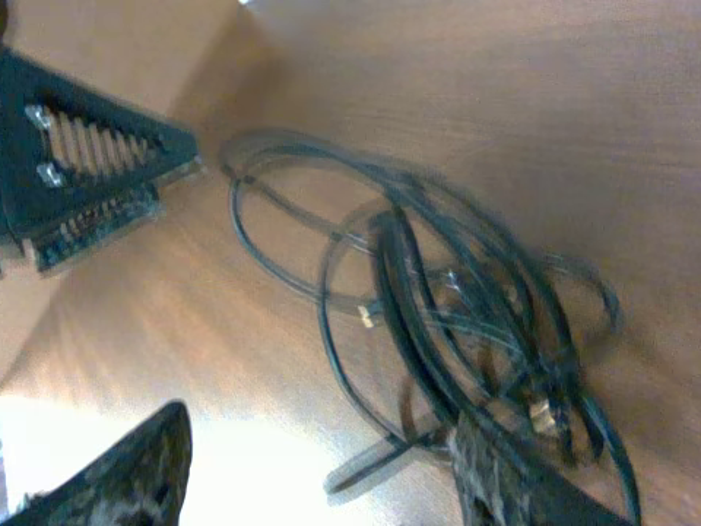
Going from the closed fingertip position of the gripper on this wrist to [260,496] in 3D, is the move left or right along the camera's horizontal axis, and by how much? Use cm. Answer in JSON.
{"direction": "left", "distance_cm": 5.7}

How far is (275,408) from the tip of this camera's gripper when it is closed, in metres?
0.272

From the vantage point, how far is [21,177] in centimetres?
15.7

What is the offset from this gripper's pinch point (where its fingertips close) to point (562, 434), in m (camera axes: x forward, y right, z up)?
(0.135, 0.106, -0.047)

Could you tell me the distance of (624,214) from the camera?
10.12 inches

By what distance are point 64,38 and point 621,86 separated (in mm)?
721

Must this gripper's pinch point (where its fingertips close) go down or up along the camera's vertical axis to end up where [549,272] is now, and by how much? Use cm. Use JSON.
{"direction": "up", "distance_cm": 2.9}

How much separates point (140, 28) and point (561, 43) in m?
0.650

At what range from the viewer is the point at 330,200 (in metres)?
0.420

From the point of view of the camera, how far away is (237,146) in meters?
0.589

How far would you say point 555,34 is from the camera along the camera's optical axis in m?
0.342

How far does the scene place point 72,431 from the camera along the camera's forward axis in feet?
1.760

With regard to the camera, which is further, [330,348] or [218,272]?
[218,272]

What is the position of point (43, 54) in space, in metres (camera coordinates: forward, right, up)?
(0.654, -0.444, 0.301)

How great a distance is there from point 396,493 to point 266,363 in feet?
0.504

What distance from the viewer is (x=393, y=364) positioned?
0.306 meters

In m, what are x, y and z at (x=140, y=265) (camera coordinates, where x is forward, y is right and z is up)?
(0.617, -0.280, -0.003)

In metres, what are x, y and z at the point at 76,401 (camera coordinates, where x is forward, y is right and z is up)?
(0.562, -0.336, -0.169)

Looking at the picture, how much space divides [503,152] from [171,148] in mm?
221

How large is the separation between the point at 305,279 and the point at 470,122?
0.178 metres

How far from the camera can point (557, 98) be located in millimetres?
317

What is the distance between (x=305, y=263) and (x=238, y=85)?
1.289ft

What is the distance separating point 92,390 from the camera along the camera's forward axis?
0.550 meters

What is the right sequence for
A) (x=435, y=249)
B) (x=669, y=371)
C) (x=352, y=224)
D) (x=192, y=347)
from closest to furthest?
(x=669, y=371), (x=435, y=249), (x=352, y=224), (x=192, y=347)

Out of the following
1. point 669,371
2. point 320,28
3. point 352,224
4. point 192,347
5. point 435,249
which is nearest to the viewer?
point 669,371

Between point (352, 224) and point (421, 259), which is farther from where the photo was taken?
point (352, 224)

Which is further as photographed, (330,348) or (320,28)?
(320,28)
